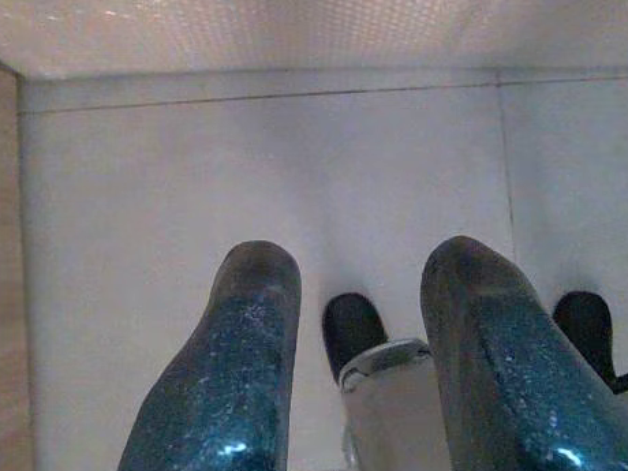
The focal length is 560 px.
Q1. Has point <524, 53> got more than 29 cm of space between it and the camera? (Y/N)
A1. Y

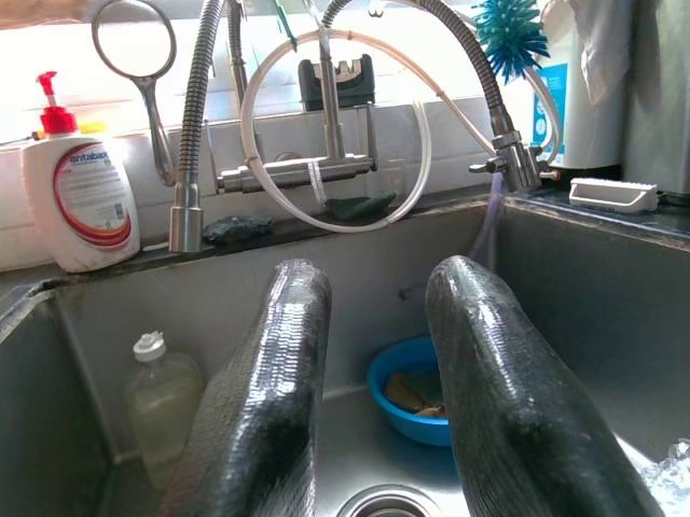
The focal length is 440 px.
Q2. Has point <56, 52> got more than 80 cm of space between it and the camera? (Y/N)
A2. N

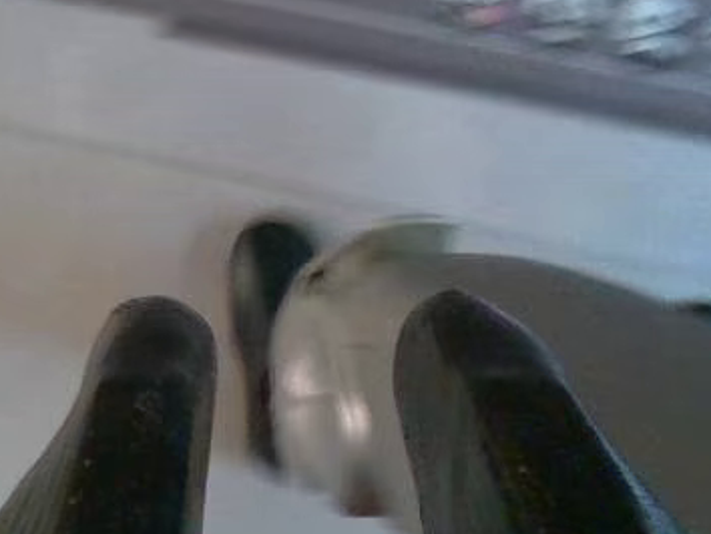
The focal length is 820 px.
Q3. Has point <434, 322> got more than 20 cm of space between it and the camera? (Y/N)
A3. N

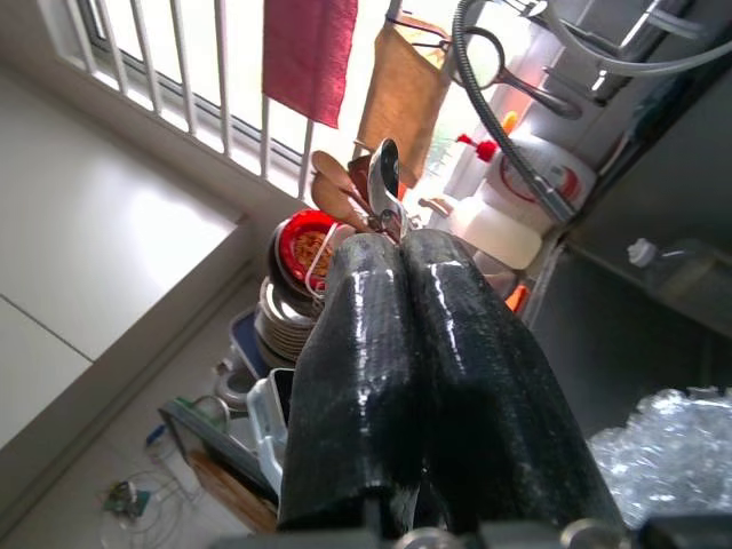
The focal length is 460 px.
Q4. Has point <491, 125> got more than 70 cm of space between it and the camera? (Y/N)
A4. N

